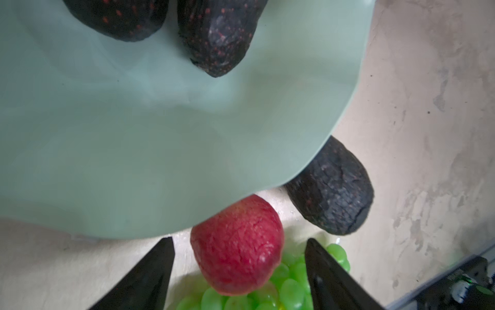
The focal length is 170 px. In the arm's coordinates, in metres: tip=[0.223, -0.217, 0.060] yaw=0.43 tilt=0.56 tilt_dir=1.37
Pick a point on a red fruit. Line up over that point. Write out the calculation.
Red fruit: pixel (238, 240)
Where the gripper would land: (236, 249)
Gap right in the picture ≈ 0.002 m
Gap up in the picture ≈ 0.004 m
Picture right, in the arm's axes = (cos(yaw), sin(yaw)) = (cos(0.43), sin(0.43)) = (0.909, 0.417)
Picture up, in the arm's axes = (-sin(yaw), cos(yaw)) = (-0.417, 0.909)
Move = gap right × picture right + gap up × picture up = 0.002 × (0.909, 0.417) + 0.004 × (-0.417, 0.909) = (0.000, 0.004) m
New position = tip + move = (0.223, -0.217) + (0.000, 0.004) = (0.223, -0.213) m
Distance to move = √(0.000² + 0.004²) = 0.004 m
Already lined up (within 0.02 m)? 0.004 < 0.02, so yes
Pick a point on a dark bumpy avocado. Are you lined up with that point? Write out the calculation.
Dark bumpy avocado: pixel (330, 191)
Where the gripper would land: (236, 249)
Gap right in the picture ≈ 0.064 m
Gap up in the picture ≈ 0.025 m
Picture right, in the arm's axes = (cos(yaw), sin(yaw)) = (cos(0.43), sin(0.43)) = (0.909, 0.417)
Picture up, in the arm's axes = (-sin(yaw), cos(yaw)) = (-0.417, 0.909)
Move = gap right × picture right + gap up × picture up = 0.064 × (0.909, 0.417) + 0.025 × (-0.417, 0.909) = (0.048, 0.049) m
New position = tip + move = (0.223, -0.217) + (0.048, 0.049) = (0.271, -0.168) m
Distance to move = √(0.048² + 0.049²) = 0.069 m
Lined up (within 0.02 m)? 0.069 ≥ 0.02, so no
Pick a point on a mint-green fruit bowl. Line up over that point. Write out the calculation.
Mint-green fruit bowl: pixel (136, 143)
Where the gripper would land: (236, 249)
Gap right in the picture ≈ -0.050 m
Gap up in the picture ≈ 0.055 m
Picture right, in the arm's axes = (cos(yaw), sin(yaw)) = (cos(0.43), sin(0.43)) = (0.909, 0.417)
Picture up, in the arm's axes = (-sin(yaw), cos(yaw)) = (-0.417, 0.909)
Move = gap right × picture right + gap up × picture up = -0.050 × (0.909, 0.417) + 0.055 × (-0.417, 0.909) = (-0.068, 0.029) m
New position = tip + move = (0.223, -0.217) + (-0.068, 0.029) = (0.155, -0.188) m
Distance to move = √((-0.068)² + 0.029²) = 0.074 m
Already lined up (within 0.02 m)? 0.074 ≥ 0.02, so no
